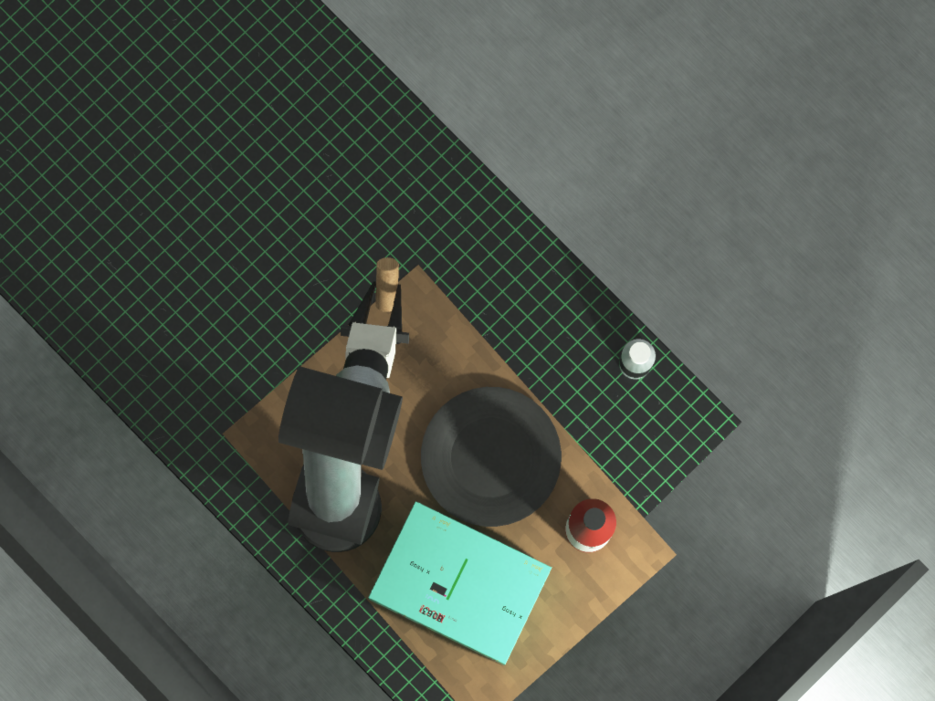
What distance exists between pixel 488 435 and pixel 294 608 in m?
0.99

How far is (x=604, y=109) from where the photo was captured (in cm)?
495.7

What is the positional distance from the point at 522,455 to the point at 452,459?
0.10 meters

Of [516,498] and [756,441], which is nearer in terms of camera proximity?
[516,498]

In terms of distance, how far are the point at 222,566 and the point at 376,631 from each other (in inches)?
38.16

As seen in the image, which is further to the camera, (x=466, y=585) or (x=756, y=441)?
(x=756, y=441)

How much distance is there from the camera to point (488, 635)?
3849 mm

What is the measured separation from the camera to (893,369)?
192.52 inches

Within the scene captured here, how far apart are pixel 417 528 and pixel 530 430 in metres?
0.23

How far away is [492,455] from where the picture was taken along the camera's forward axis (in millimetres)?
3947

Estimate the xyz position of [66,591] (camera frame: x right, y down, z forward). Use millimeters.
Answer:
(-507, 304, 3423)

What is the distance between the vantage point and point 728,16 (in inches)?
196.21

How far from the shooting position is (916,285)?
4.91 meters

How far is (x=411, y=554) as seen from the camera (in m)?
3.87

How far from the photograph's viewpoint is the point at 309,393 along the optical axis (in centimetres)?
331.4

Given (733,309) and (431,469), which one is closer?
(431,469)

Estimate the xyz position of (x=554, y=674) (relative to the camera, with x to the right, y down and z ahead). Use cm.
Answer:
(15.5, 57.4, 480.8)
